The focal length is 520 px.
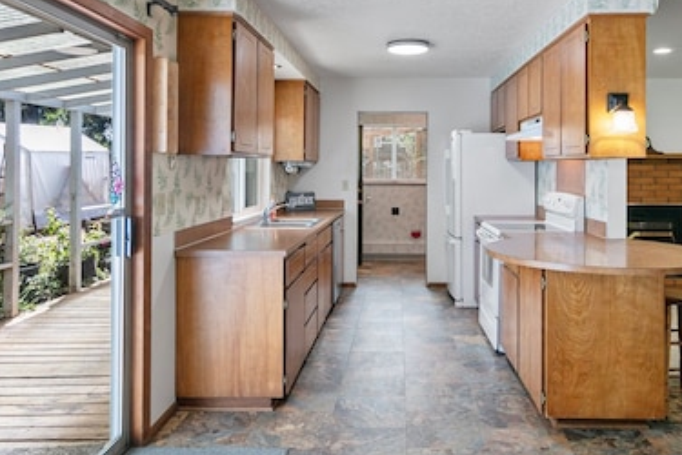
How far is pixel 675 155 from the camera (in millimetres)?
5278

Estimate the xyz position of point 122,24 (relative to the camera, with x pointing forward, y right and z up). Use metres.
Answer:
(2.36, -0.97, 0.92)

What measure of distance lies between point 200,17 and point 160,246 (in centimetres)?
128

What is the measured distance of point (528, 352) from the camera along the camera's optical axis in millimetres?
2953

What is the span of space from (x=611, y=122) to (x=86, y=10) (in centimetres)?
262

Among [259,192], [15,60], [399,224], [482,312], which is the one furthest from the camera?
[399,224]

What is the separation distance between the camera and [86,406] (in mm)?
2737

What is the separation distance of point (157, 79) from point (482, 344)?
2.86m

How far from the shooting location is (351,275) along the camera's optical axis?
5996 millimetres

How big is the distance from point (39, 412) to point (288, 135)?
3.05 meters

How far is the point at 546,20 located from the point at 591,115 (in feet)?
3.33

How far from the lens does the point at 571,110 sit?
2968mm

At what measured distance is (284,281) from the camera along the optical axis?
2.97 m

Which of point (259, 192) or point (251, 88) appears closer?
point (251, 88)

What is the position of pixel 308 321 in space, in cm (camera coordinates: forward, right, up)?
(370, -20, -62)

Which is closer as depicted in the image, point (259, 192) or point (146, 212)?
point (146, 212)

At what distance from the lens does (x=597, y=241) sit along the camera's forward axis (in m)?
3.11

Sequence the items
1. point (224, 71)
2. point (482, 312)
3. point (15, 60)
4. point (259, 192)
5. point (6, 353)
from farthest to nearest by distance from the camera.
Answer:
point (259, 192) → point (482, 312) → point (224, 71) → point (6, 353) → point (15, 60)

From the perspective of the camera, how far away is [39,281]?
236 centimetres

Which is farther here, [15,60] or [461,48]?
[461,48]

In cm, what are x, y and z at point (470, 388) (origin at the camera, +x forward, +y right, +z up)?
(318, 79, -95)

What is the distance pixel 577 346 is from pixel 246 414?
179 cm

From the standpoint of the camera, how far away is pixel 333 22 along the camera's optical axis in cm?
361
